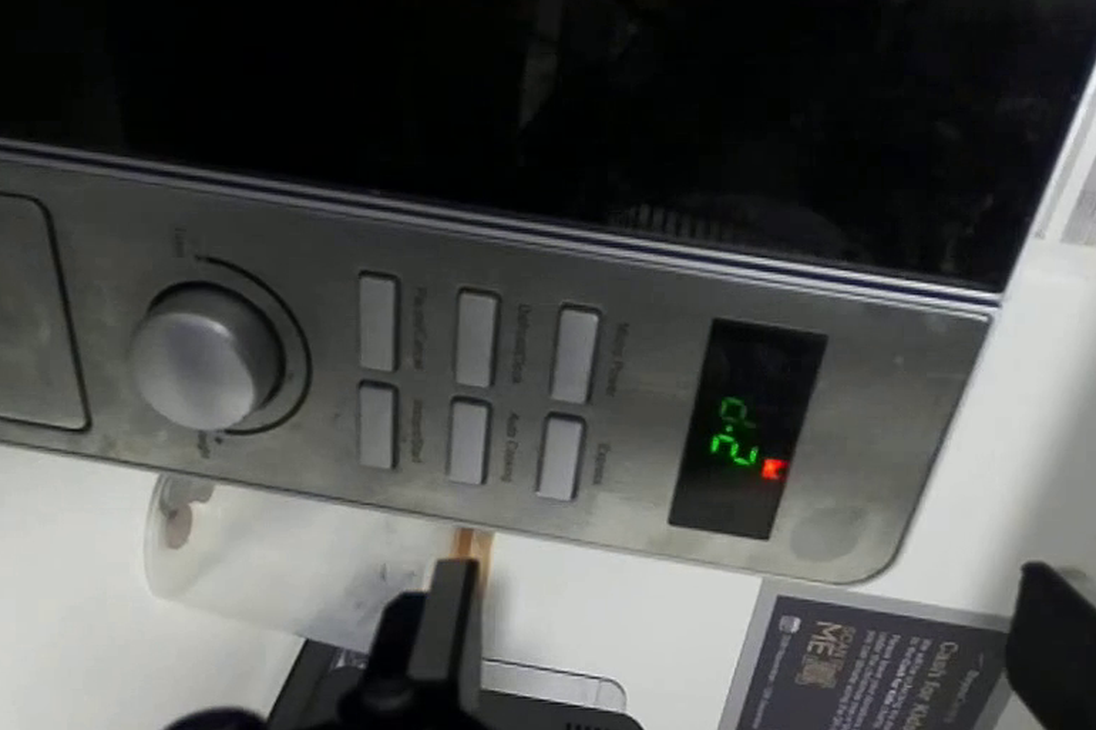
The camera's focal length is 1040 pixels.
Tell me the width of the dark display at pixel [762, 362] in the real world. Reply in plain English.

I'd put it at 2.4 cm.

gripper aperture needed for the round knob? Reply in plain English.

Around 3.0 cm across.

